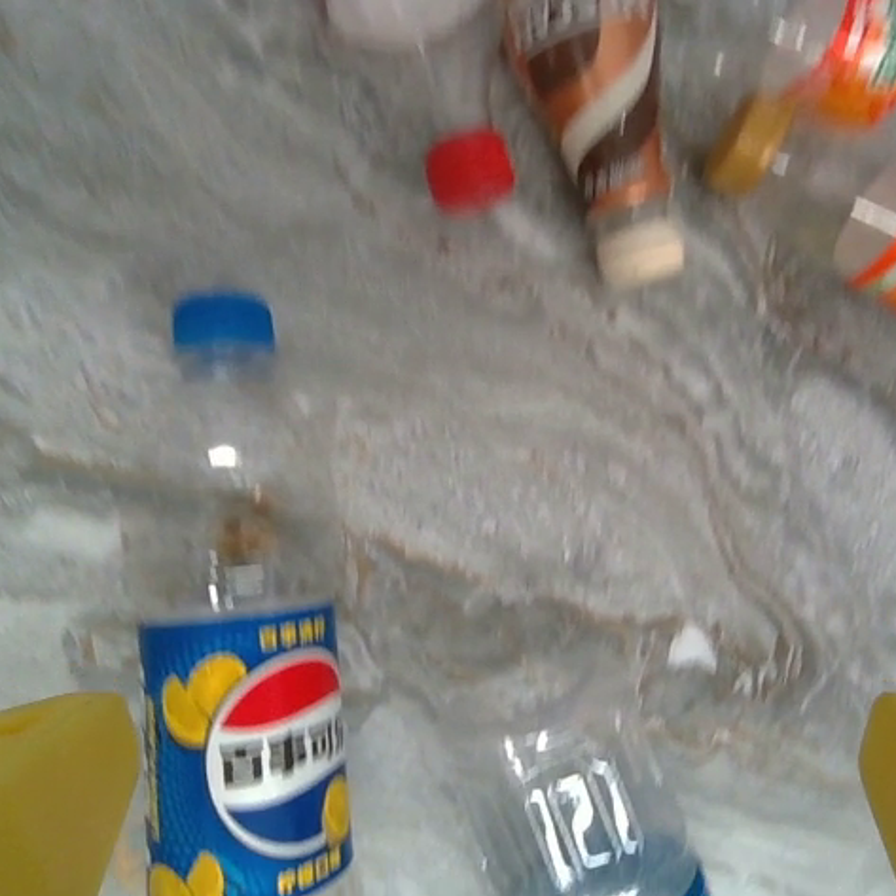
Question: To stop the red cap at pixel (470, 175) from being pushed sideways into the blue label at pixel (243, 692), which side of the red cap at pixel (470, 175) should a stopper go on, right or left, as the camera sees it?
A: right B: left
Answer: B

Question: Suppose a tracker confused the two and placed the red cap at pixel (470, 175) at the blue label at pixel (243, 692)'s location. In the image, is its error toward the left or right?
A: left B: right
Answer: A

